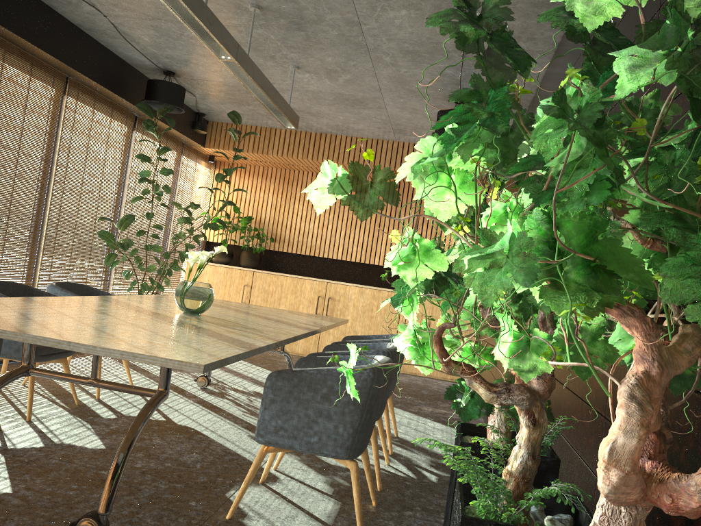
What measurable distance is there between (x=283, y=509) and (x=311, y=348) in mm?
6253

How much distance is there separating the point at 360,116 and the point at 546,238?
7.47 meters

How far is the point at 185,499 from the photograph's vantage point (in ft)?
11.2

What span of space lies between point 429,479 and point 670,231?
4019 millimetres

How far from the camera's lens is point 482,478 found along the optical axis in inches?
53.1

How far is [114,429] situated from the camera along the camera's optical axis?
14.9 feet

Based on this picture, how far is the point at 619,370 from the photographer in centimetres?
214

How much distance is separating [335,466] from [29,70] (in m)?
4.76

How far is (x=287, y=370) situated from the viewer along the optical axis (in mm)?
3208

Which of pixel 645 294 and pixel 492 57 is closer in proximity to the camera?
pixel 492 57

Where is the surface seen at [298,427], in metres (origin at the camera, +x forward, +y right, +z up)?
(3.21, -0.28, -0.87)

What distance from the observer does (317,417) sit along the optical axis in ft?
10.5

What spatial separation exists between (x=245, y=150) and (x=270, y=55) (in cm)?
341

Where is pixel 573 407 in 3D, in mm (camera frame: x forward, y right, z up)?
(2735, 1004, -652)

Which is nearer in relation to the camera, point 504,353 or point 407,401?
point 504,353

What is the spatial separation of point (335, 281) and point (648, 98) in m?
8.68

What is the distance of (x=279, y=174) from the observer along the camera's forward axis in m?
10.6

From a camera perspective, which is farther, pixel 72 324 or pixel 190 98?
pixel 190 98

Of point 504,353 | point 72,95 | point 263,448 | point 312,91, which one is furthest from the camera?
point 312,91

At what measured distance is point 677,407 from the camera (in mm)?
1604

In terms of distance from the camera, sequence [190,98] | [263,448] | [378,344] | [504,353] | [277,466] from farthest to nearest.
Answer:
[190,98] > [378,344] > [277,466] > [263,448] > [504,353]

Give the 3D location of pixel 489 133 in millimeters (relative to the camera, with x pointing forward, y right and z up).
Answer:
(805, 185, 172)

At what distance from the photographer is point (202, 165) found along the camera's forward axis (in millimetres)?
10198
